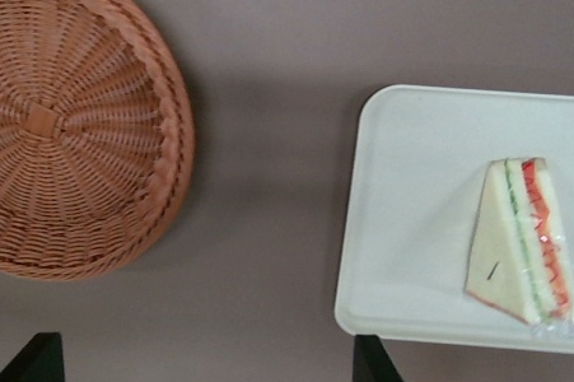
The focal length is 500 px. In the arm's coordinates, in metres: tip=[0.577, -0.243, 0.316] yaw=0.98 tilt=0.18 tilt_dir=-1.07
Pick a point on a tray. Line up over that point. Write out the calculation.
Tray: at (411, 254)
Where the gripper would land: (261, 132)
Offset right in the picture ≈ 0.150 m
Offset up in the picture ≈ -0.123 m
Picture right, in the arm's axes = (cos(yaw), sin(yaw)) = (cos(0.98), sin(0.98)) = (0.557, 0.830)
Picture up, in the arm's axes = (-sin(yaw), cos(yaw)) = (-0.830, 0.557)
Move = offset right · picture right + offset up · picture up = 0.150 · (0.557, 0.830) + (-0.123) · (-0.830, 0.557) = (0.186, 0.056) m
Goal = tip + move = (0.577, -0.243) + (0.186, 0.056) = (0.763, -0.187) m
Length of the move = √(0.186² + 0.056²) = 0.194 m
Lined up before moving (within 0.02 m)? 0.194 ≥ 0.02, so no
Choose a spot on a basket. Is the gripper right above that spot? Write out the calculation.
Basket: at (23, 113)
Where the gripper would land: (261, 132)
Offset right in the picture ≈ -0.220 m
Offset up in the picture ≈ 0.019 m
Picture right, in the arm's axes = (cos(yaw), sin(yaw)) = (cos(0.98), sin(0.98)) = (0.557, 0.830)
Picture up, in the arm's axes = (-sin(yaw), cos(yaw)) = (-0.830, 0.557)
Move = offset right · picture right + offset up · picture up = -0.220 · (0.557, 0.830) + 0.019 · (-0.830, 0.557) = (-0.138, -0.172) m
Goal = tip + move = (0.577, -0.243) + (-0.138, -0.172) = (0.439, -0.415) m
Length of the move = √((-0.138)² + (-0.172)²) = 0.221 m
Lined up (within 0.02 m)? 0.221 ≥ 0.02, so no
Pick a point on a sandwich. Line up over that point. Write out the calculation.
Sandwich: at (526, 242)
Where the gripper would land: (261, 132)
Offset right in the picture ≈ 0.226 m
Offset up in the picture ≈ -0.078 m
Picture right, in the arm's axes = (cos(yaw), sin(yaw)) = (cos(0.98), sin(0.98)) = (0.557, 0.830)
Picture up, in the arm's axes = (-sin(yaw), cos(yaw)) = (-0.830, 0.557)
Move = offset right · picture right + offset up · picture up = 0.226 · (0.557, 0.830) + (-0.078) · (-0.830, 0.557) = (0.191, 0.144) m
Goal = tip + move = (0.577, -0.243) + (0.191, 0.144) = (0.768, -0.099) m
Length of the move = √(0.191² + 0.144²) = 0.239 m
Lined up before moving (within 0.02 m)? 0.239 ≥ 0.02, so no
